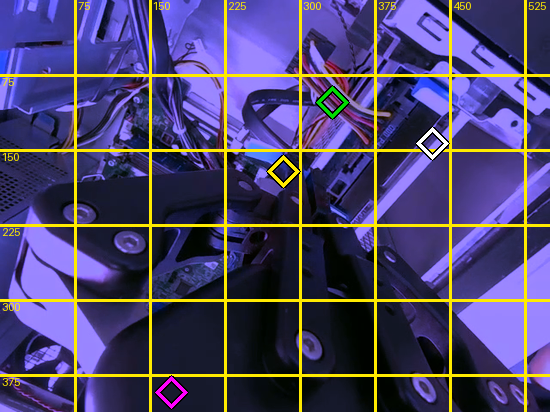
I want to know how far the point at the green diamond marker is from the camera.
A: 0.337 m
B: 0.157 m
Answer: B
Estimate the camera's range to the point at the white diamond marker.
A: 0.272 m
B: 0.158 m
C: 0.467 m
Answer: B
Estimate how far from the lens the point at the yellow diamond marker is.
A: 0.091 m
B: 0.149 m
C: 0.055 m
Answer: B
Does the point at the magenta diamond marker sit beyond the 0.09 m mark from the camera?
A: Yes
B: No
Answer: B
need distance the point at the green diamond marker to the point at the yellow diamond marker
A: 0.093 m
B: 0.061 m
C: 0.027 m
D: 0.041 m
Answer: D
